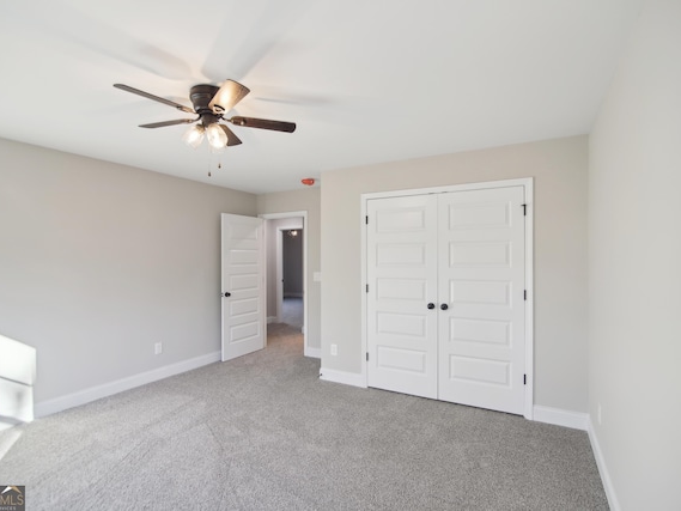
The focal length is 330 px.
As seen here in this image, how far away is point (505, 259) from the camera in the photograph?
3.17 meters

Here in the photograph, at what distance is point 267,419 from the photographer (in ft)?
9.88

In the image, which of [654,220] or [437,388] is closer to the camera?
[654,220]

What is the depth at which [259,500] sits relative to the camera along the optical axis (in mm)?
2003

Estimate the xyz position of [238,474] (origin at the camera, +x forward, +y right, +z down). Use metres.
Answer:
(2.24, -0.69, 1.48)

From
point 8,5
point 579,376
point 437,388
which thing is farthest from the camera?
point 437,388

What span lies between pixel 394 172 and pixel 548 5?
229cm

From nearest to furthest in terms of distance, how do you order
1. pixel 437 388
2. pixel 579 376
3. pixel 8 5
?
pixel 8 5 → pixel 579 376 → pixel 437 388

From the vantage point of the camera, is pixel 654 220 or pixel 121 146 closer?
pixel 654 220

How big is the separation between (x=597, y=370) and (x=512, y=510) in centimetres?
119

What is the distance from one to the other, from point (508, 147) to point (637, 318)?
207 centimetres

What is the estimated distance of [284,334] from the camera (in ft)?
20.8

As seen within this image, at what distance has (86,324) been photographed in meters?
3.36

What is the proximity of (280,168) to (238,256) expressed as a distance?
5.60 ft

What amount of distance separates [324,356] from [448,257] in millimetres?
1876

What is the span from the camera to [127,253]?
3.71 meters

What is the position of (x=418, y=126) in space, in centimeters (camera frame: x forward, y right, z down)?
(269, 62, -103)

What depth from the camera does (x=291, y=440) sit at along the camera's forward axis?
8.73 ft

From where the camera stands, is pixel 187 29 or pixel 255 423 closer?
pixel 187 29

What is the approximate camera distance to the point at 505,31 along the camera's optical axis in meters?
1.57

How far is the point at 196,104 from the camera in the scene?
6.60 ft

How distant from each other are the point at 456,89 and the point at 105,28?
1885mm

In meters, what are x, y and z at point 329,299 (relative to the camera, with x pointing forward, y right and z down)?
(4.01, -0.14, 0.53)
